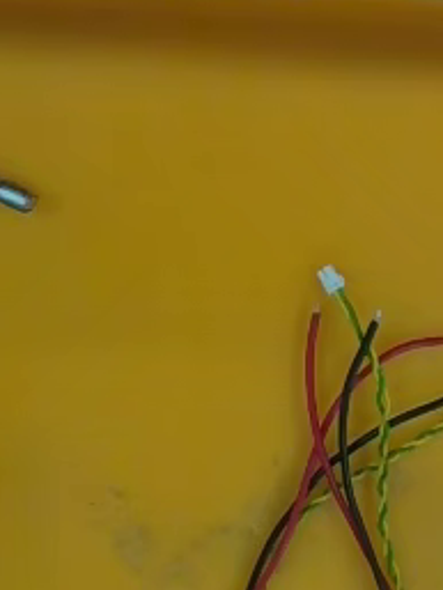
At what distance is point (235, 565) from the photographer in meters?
0.232

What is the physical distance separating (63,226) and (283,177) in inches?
2.01

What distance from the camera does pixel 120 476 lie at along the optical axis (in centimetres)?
22.4

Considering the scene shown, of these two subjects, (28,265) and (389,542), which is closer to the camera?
(28,265)

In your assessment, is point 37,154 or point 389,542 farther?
point 389,542

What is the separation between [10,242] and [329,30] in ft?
0.280

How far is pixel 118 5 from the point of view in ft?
0.583

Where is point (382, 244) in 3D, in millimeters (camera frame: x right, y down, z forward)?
(37, -12, 208)

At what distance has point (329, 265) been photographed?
209mm

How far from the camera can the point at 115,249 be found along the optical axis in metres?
0.208

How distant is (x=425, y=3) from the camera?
5.27 inches

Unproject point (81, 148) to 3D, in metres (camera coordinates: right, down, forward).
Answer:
(-0.031, -0.033, 0.201)

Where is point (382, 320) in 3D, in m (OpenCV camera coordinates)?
(0.038, 0.006, 0.213)

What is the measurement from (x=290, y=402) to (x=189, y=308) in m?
0.034

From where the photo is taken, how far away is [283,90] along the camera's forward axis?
0.198m

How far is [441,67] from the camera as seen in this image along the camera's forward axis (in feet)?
0.646

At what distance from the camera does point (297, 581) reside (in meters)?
0.234

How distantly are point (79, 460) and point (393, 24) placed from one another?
0.126 meters

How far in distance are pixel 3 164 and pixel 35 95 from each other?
0.056 feet

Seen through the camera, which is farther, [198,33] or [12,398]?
[12,398]
